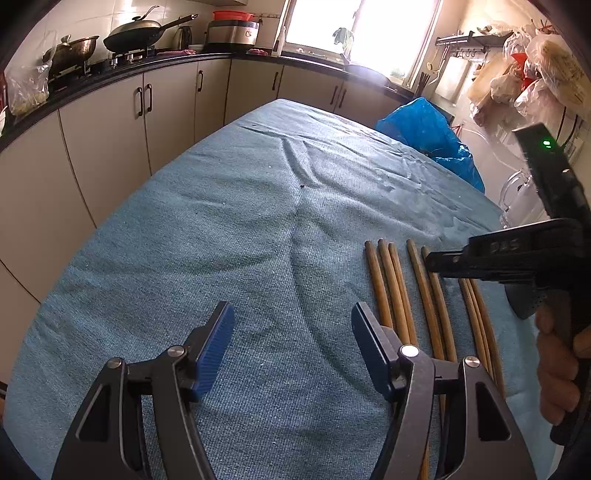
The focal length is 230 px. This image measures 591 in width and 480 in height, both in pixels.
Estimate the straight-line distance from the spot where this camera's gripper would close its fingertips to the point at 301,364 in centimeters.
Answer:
3.4

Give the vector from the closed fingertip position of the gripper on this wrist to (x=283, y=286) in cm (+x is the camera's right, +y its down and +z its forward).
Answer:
(-0.6, -1.0, 1.4)

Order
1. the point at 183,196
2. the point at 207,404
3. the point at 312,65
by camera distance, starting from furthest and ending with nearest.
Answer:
the point at 312,65, the point at 183,196, the point at 207,404

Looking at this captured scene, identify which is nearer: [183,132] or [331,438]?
[331,438]

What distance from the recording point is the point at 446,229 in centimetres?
24.9

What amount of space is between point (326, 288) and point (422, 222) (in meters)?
0.17

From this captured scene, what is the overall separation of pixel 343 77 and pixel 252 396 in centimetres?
144.5

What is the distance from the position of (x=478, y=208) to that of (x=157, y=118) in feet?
3.87

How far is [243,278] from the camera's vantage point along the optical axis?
14.0 cm

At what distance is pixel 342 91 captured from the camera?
1.09m

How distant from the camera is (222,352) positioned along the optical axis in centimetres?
8.8

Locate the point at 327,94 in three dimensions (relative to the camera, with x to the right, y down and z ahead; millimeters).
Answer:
(202, -914, 1125)

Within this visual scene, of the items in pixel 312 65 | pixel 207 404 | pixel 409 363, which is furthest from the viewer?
pixel 312 65

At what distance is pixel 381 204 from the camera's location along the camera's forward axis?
0.24 m

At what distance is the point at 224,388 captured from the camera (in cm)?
9.5

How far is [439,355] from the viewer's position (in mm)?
129

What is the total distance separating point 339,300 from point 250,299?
0.190 ft

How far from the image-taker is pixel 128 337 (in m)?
0.09

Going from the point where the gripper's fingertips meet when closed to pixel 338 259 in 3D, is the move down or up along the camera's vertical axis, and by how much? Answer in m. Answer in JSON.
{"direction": "up", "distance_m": 0.025}

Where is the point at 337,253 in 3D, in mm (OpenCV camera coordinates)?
(34, 4, 174)

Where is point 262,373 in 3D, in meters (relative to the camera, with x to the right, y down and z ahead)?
(-0.016, 0.067, 0.106)

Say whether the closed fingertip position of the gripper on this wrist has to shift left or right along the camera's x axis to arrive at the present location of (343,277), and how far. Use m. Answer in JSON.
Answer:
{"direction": "right", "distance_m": 0.036}

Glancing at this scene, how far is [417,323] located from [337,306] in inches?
2.72

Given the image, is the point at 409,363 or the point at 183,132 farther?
the point at 183,132

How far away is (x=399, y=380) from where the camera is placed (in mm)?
63

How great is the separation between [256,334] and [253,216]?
0.09 m

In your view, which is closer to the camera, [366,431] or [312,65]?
[366,431]
